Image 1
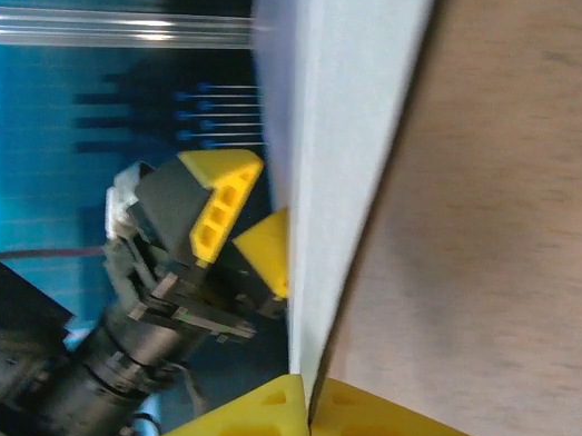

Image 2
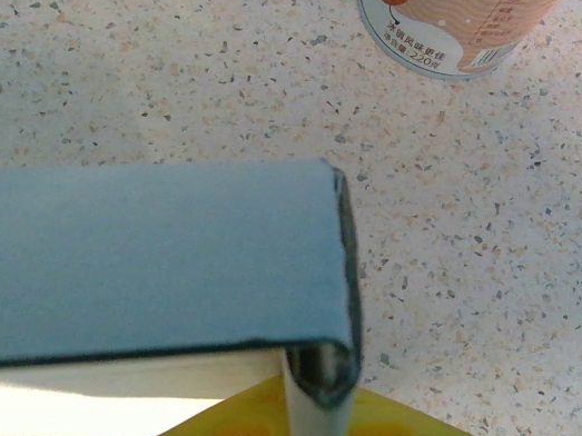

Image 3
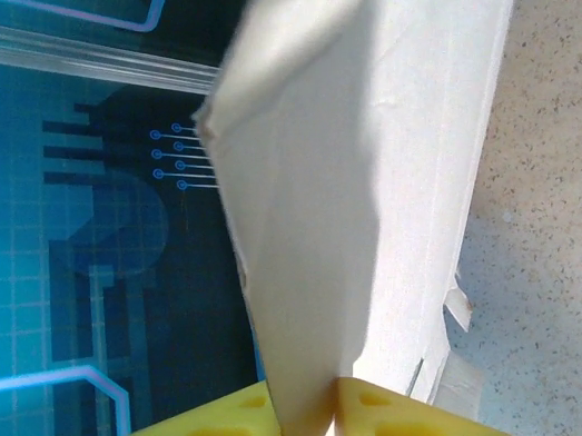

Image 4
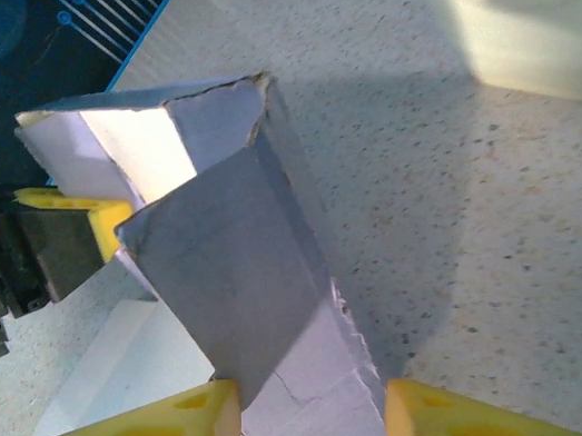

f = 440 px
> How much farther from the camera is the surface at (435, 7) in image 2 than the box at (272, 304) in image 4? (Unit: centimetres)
6.1 cm.
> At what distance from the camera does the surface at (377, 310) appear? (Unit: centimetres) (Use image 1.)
30.7 cm.
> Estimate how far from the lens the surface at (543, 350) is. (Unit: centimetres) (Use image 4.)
14.5 cm.
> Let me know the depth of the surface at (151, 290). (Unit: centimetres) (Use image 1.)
21.4 cm.
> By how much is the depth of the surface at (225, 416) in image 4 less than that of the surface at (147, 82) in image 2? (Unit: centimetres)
9.1 cm.
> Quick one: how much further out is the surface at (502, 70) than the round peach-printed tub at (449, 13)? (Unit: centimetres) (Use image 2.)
3.6 cm.
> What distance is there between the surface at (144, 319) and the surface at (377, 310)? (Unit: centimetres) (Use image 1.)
16.3 cm.
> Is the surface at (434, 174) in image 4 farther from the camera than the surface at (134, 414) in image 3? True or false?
False.
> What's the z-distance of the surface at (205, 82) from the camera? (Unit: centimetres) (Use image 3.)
84.0 cm.
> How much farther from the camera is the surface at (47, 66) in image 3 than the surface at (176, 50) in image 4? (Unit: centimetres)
16.8 cm.
